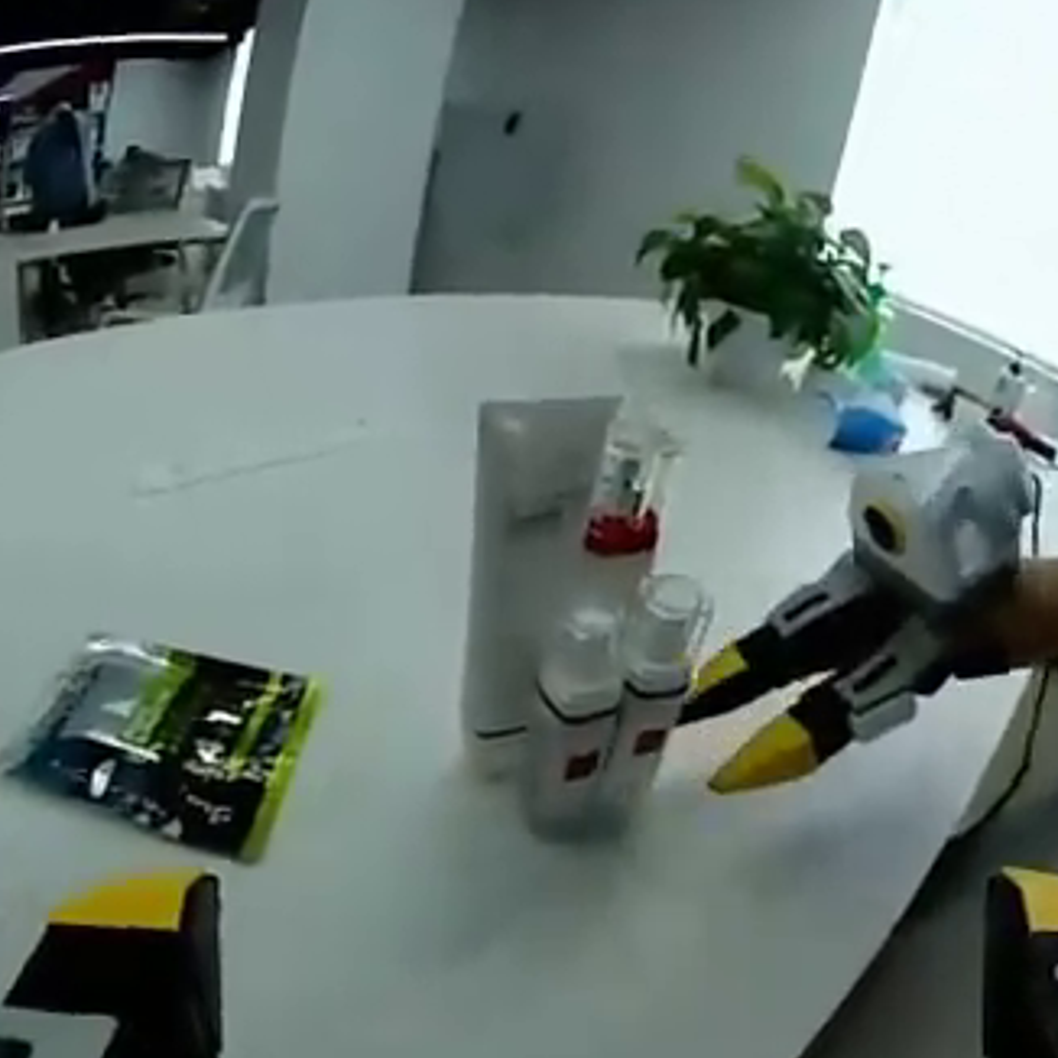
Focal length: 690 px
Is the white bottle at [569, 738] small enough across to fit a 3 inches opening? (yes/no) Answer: yes
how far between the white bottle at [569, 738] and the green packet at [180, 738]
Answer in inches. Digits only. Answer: 8
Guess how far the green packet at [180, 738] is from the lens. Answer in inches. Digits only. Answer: 11
